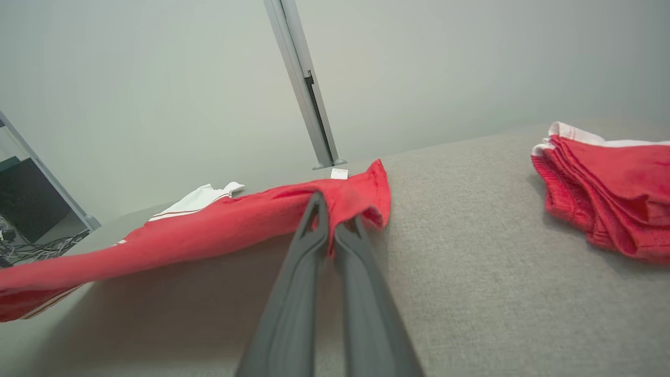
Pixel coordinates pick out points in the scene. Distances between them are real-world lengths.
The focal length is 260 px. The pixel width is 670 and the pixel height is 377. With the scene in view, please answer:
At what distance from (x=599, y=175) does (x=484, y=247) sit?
10.4 centimetres

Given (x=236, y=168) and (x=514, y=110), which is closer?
(x=514, y=110)

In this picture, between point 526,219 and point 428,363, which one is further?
point 526,219

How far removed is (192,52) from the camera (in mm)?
641

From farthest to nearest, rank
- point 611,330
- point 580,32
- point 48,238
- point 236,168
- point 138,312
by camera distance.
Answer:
point 48,238, point 236,168, point 580,32, point 138,312, point 611,330

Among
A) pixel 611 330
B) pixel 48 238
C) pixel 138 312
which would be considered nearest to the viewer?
pixel 611 330

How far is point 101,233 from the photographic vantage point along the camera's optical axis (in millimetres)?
508

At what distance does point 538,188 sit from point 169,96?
2.760 feet

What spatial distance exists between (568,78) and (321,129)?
61.0cm

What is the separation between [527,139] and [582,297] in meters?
0.263

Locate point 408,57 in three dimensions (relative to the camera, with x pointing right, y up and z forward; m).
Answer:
(0.176, 0.299, 0.602)

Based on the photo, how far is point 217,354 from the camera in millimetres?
200

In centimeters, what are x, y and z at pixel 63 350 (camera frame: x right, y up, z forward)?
(-28.8, -17.7, 25.3)

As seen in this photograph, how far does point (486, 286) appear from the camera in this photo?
0.191 metres

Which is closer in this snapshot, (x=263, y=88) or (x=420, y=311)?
(x=420, y=311)

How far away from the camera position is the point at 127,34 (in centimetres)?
62.9

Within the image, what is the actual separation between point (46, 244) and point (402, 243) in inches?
79.81

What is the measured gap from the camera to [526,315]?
0.550 feet

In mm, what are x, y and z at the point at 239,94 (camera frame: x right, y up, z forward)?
(-251, 242, 688)

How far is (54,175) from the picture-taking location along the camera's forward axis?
0.907 m

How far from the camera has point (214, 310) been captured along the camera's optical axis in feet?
0.790

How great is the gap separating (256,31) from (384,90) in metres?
0.340

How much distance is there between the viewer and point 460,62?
23.33 inches
